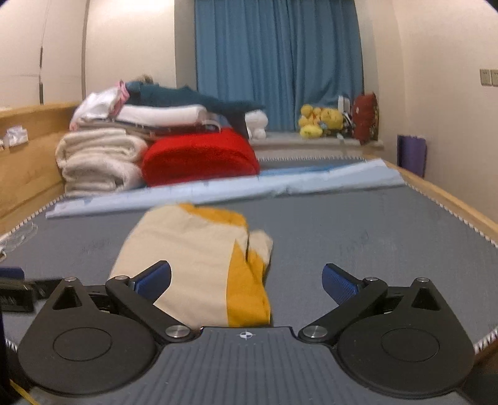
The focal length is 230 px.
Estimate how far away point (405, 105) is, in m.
1.30
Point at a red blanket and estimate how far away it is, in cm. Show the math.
Pixel: (199, 159)
Edge pixels: (141, 162), (253, 150)
Size in pixels = sqrt((253 - 141)^2 + (162 - 150)^2) = 113 px
Physical size: about 54.7 cm
Distance from the camera = focal length * physical size / size in pixels = 230 * 54.7 / 113 = 111.3 cm
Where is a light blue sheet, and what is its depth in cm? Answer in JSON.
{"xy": [280, 184], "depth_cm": 97.0}
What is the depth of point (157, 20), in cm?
116.1
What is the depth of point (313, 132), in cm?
147.6
